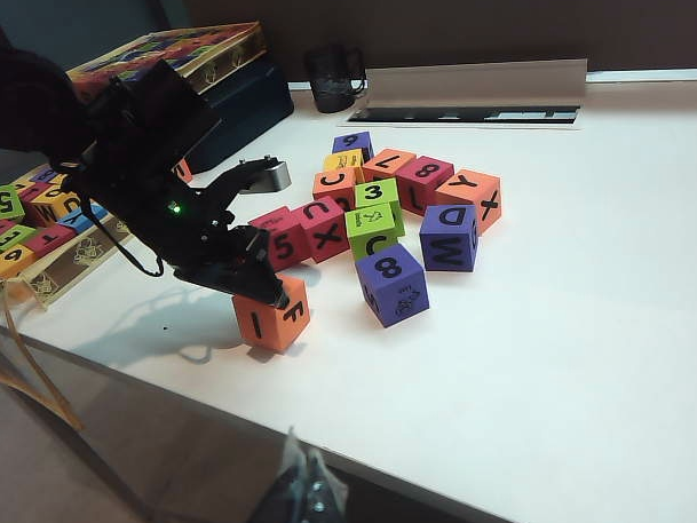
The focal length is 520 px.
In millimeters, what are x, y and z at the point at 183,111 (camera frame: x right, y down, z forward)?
(-120, -110, 383)

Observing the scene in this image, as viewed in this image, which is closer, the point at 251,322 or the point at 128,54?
the point at 251,322

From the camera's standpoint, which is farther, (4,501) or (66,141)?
(4,501)

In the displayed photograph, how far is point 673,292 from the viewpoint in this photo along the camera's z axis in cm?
45.2

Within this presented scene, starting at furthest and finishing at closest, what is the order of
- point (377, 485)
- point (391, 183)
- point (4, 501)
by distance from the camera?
point (4, 501), point (391, 183), point (377, 485)

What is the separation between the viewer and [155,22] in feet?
10.591

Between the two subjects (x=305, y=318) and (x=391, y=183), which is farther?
(x=391, y=183)

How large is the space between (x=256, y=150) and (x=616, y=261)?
1.987 ft

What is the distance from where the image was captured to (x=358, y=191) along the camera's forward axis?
61.1cm

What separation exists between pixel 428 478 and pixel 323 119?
2.305ft

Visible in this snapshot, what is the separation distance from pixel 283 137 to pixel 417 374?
590mm

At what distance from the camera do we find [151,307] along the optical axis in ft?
2.008

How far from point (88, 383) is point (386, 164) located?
1.401 meters

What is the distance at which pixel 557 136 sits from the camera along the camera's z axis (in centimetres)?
70.1

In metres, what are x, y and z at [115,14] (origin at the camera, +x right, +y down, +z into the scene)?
(-1.325, -1.404, 2.983)

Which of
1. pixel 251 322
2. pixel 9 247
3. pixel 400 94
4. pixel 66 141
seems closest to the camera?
pixel 66 141

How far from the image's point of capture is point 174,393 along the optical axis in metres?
0.499

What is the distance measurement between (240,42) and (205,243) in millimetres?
668

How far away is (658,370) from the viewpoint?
39.8 cm

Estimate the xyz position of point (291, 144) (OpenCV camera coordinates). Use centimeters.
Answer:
(-9.7, -19.8, 88.5)

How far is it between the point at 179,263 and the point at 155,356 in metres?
0.156

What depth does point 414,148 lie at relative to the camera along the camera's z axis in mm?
772

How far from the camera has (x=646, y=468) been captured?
344 mm
